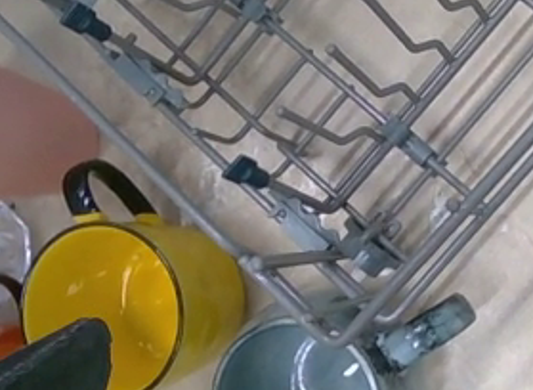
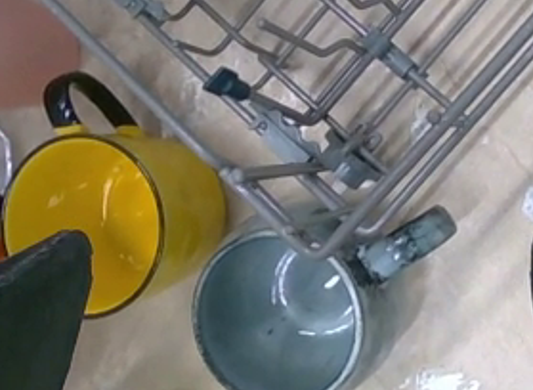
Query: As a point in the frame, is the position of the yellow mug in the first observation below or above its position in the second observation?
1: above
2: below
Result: 2
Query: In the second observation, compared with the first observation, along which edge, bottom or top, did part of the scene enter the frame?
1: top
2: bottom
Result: 2
